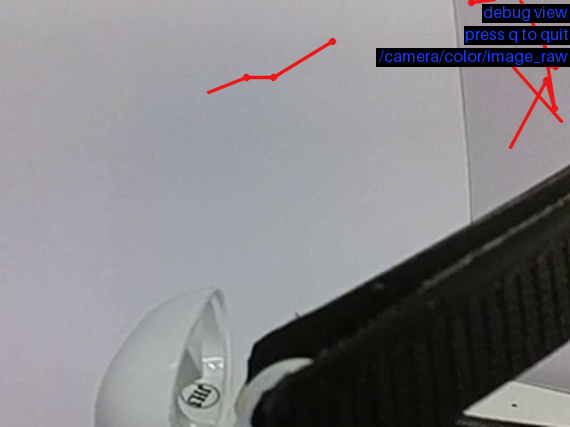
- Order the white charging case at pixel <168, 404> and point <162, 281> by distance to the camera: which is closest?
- Of point <162, 281> and the white charging case at pixel <168, 404>, the one nearer the lens is the white charging case at pixel <168, 404>.
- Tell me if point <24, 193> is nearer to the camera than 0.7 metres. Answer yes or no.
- Yes.
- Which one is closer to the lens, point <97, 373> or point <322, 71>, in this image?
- Of point <97, 373> and point <322, 71>, the one in front from the camera's view is point <97, 373>.
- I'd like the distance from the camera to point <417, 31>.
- The range from the camera to point <417, 31> is 0.885 metres.
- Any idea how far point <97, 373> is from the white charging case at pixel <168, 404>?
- distance from point <97, 373> to the white charging case at pixel <168, 404> is roughly 0.583 metres
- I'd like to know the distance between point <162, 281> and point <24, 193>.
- Straight-line distance, point <162, 281> to point <24, 193>: 0.185 metres.
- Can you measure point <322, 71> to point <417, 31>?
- Going straight from point <322, 71> to point <417, 31> covers 0.219 metres.
